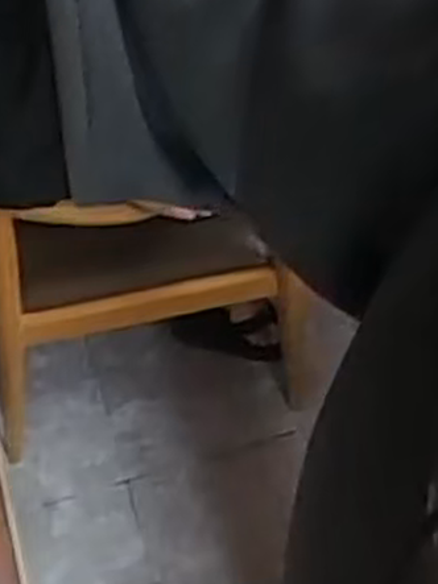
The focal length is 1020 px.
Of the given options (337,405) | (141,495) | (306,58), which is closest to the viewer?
(306,58)

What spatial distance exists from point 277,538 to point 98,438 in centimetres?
35.1

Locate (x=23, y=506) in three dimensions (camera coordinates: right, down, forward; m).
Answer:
(-0.319, 0.351, 1.628)

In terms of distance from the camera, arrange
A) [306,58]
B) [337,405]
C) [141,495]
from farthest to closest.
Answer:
[141,495], [337,405], [306,58]

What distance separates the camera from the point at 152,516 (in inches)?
64.35

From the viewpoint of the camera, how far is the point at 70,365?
5.752ft

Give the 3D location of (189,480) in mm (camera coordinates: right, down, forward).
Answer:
(-49, 312, 1668)

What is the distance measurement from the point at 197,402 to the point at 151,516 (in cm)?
22.0

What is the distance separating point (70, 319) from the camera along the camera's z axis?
1359 mm

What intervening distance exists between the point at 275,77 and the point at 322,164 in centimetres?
3.3

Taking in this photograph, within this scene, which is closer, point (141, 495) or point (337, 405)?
point (337, 405)

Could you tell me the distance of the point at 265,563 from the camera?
155.9 centimetres

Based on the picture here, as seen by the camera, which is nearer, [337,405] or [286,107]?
[286,107]

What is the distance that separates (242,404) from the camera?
1747mm

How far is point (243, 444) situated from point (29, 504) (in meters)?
0.37

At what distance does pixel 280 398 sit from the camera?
5.705ft

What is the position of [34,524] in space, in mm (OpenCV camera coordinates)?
(-298, 376, 1618)

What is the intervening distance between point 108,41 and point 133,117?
2.7 cm

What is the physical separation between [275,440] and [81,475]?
33.0cm

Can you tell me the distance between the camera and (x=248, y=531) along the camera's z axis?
63.20 inches

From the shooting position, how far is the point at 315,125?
0.992 ft

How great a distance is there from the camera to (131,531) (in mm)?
1615
